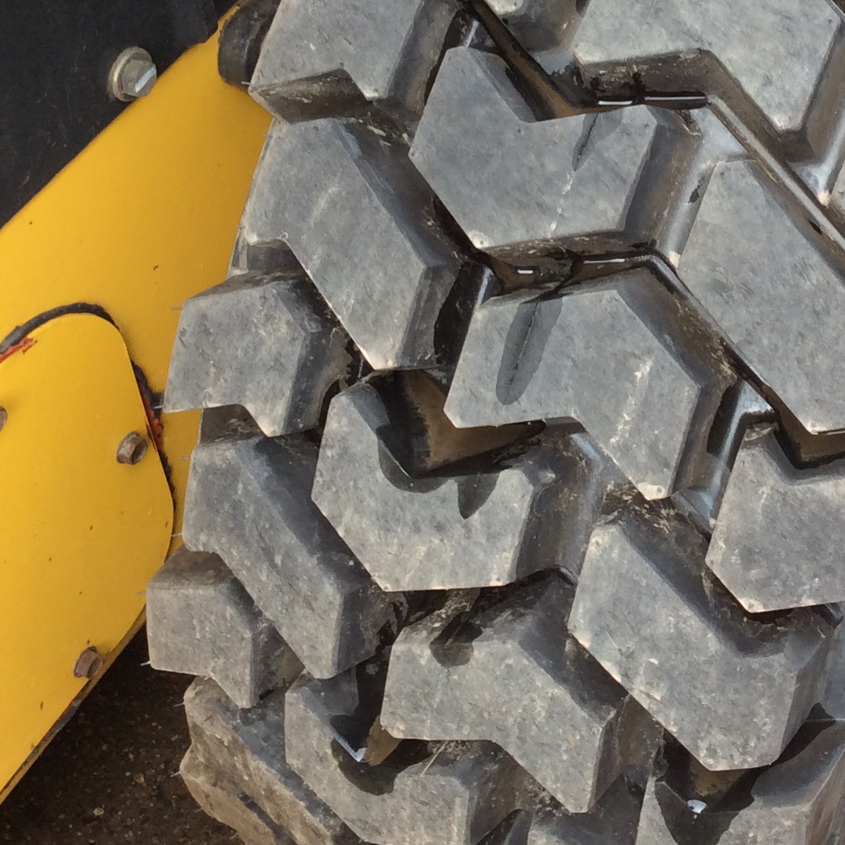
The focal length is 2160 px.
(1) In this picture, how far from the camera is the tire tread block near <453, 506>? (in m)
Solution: 0.771
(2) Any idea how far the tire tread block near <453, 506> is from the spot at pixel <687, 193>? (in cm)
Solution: 13.9
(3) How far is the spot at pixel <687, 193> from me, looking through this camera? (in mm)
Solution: 768
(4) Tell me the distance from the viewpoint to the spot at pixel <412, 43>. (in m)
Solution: 0.795
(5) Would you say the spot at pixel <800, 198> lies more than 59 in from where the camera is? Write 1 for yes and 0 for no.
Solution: 0
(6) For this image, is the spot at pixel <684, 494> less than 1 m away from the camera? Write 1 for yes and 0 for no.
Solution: 1
